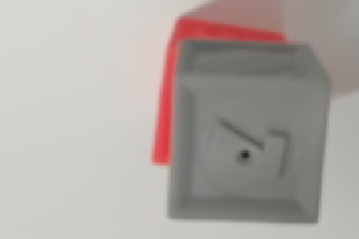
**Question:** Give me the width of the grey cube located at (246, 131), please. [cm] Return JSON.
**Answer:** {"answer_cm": 5.1}

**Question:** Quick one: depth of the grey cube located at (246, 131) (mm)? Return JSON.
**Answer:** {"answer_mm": 229}

